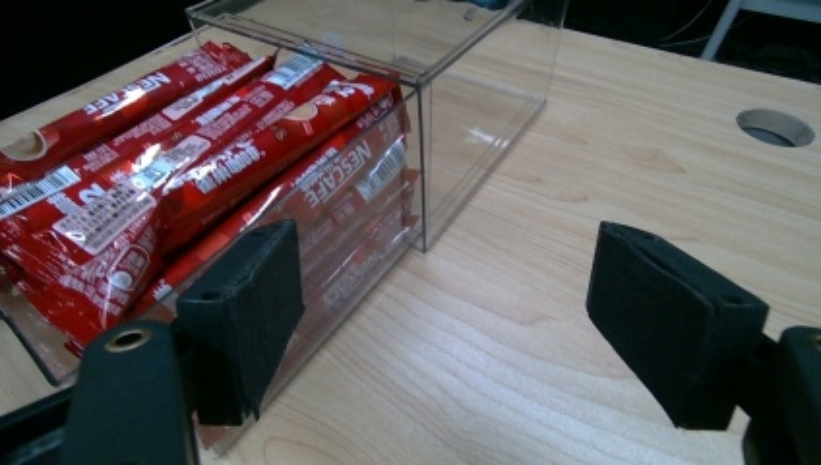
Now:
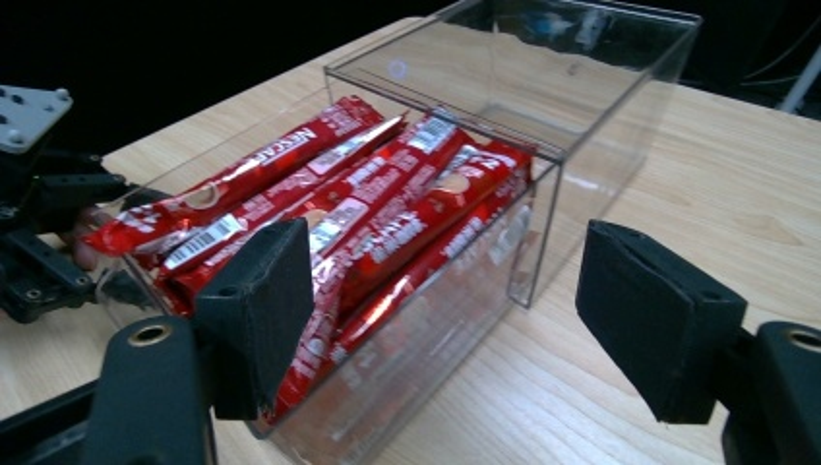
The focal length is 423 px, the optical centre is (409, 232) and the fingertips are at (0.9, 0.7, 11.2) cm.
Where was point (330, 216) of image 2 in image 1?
[166, 154]
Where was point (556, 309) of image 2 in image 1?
[454, 251]
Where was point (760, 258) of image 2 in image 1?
[647, 187]
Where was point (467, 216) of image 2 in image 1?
[321, 146]
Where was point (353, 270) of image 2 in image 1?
[171, 200]
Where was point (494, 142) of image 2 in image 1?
[361, 75]
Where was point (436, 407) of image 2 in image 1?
[328, 356]
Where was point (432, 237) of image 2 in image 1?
[280, 168]
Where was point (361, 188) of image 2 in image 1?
[207, 126]
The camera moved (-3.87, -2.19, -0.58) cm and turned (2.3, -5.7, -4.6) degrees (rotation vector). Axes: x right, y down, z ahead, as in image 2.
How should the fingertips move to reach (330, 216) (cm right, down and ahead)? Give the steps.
Same point in image 1: (166, 154)
Lens distortion: small
With the camera's turn undone = (166, 154) rotated by (-2.3, 5.7, 4.6) degrees = (226, 158)
Parallax in x = 226 − 330 = -104 px
Pixels from centre = 226 − 409 = -183 px
Depth = (focal length × move right − pixels from centre × move ahead) ÷ parallax = (423 × (-3.87) − (-183) × (-0.58)) ÷ (-104) = (-1637.01 − 106.14) ÷ (-104) = -1743.15 ÷ (-104) = 16.8 cm
Right of the camera = (x − centre x) × depth ÷ focal length = (330 − 409) × 16.8 ÷ 423 = -3.1 cm
Down from the camera = (y − centre y) × depth ÷ focal length = (216 − 232) × 16.8 ÷ 423 = -0.6 cm
From the fingertips = (right, down, depth) − fingertips = (-3.1, -0.6, 16.8) − (0.9, 0.7, 11.2) = (-4.0, -1.3, 5.6) cm
If I closed now, would that point be between the fingertips? no
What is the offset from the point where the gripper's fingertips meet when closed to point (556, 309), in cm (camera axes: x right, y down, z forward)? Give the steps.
Same point in image 1: (454, 251)
Lens distortion: small
With the camera's turn undone = (454, 251) rotated by (-2.3, 5.7, 4.6) degrees = (495, 274)
Parallax in x = 495 − 556 = -61 px
Pixels from centre = 495 − 409 = 86 px
Depth = (focal length × move right − pixels from centre × move ahead) ÷ parallax = (423 × (-3.87) − 86 × (-0.58)) ÷ (-61) = (-1637.01 − (-49.88)) ÷ (-61) = -1587.13 ÷ (-61) = 26.0 cm
Right of the camera = (x − centre x) × depth ÷ focal length = (556 − 409) × 26.0 ÷ 423 = 9.0 cm
Down from the camera = (y − centre y) × depth ÷ focal length = (309 − 232) × 26.0 ÷ 423 = 4.7 cm
From the fingertips = (right, down, depth) − fingertips = (9.0, 4.7, 26.0) − (0.9, 0.7, 11.2) = (8.1, 4.0, 14.8) cm
If I closed now, would that point be between the fingertips? no
